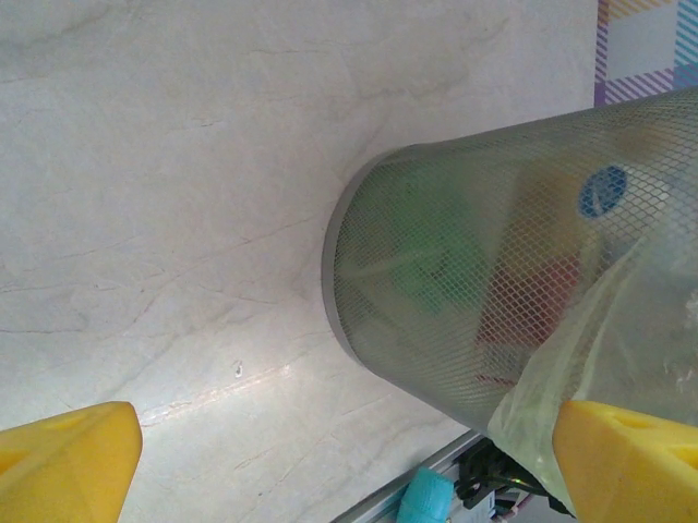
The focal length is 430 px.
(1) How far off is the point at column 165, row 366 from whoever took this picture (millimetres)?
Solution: 268
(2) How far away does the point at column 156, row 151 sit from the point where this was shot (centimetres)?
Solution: 25.3
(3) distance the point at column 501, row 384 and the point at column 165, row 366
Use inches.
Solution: 7.8
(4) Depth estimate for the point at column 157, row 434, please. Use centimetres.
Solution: 26.9
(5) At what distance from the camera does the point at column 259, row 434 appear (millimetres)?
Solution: 317
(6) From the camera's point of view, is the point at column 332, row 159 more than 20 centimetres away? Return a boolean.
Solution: true
